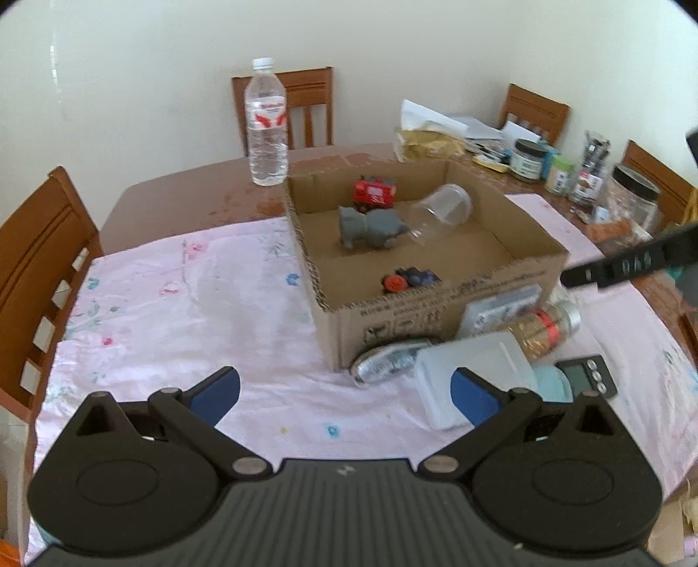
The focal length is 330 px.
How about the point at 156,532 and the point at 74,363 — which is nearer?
the point at 156,532

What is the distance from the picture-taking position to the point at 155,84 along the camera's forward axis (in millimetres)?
869

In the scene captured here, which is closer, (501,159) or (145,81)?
(501,159)

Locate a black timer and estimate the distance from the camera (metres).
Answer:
[587, 372], 0.244 metres

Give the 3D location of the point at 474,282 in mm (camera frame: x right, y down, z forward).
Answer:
(100, -8, 239)

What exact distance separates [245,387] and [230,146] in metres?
1.187

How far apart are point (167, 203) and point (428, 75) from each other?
4.101ft

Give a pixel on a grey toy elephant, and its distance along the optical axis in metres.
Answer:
[368, 226], 0.338 metres

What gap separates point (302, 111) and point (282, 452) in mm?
1223

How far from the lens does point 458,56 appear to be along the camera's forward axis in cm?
112.5

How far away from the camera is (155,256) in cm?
37.2

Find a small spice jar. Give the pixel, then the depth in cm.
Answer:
(545, 329), 24.3 cm

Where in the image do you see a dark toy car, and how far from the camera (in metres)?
[407, 279], 0.287 metres

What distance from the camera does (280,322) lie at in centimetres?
30.3

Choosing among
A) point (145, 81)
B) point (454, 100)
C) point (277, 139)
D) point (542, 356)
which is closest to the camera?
point (542, 356)

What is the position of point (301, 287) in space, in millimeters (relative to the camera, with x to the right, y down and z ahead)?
(-46, -6, 340)

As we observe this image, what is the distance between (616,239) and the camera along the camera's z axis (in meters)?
0.376

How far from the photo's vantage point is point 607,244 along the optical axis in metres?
0.387

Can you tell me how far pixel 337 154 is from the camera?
0.633 meters

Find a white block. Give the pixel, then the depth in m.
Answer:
(476,355), 0.229 m

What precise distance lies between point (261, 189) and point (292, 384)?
373mm

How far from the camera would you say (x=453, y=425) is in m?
0.217

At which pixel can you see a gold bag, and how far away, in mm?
(429,141), 561 mm
